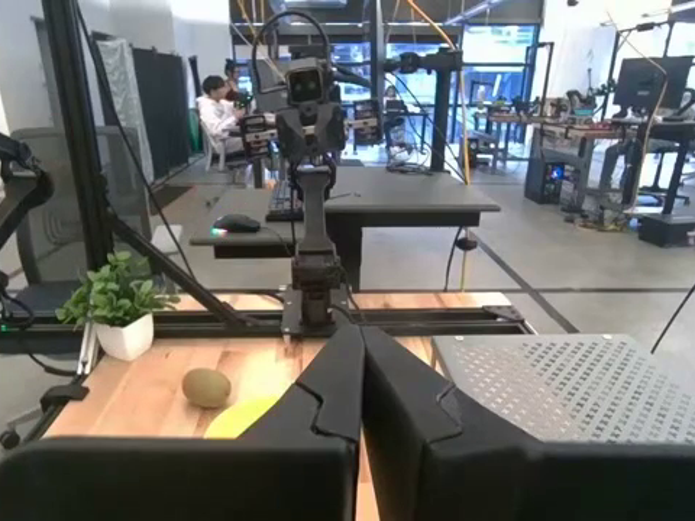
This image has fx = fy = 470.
Operator: What's the spatial distance between pixel (536, 350) and pixel (501, 194)? Answer in meters.
Robot: About 5.59 m
Operator: Need depth of pixel (288, 320) from the camera. Answer in meters.
Robot: About 0.86 m
Operator: Depth comparison between pixel (533, 47) and pixel (536, 350): which is farther?
Robot: Pixel (533, 47)
Operator: Compute the depth of pixel (440, 198) in camera coordinates. Answer in meters.
Robot: About 1.27 m
Operator: what's the real distance pixel (440, 198) to pixel (533, 47)
Answer in meters.
Robot: About 5.01 m
Operator: Checking: how far is pixel (288, 320) from pixel (558, 424)? Answer in meters.
Robot: About 0.53 m
Operator: distance camera pixel (558, 424)
Answer in meters.
Robot: About 0.41 m
